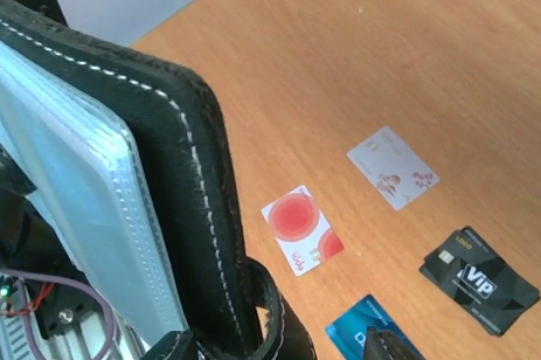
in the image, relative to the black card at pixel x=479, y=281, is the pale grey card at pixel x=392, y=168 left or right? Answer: left
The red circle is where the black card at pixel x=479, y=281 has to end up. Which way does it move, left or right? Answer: left
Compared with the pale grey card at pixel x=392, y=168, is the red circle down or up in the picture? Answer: down
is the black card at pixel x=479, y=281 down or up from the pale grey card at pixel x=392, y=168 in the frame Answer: down
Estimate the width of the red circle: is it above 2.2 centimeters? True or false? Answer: true
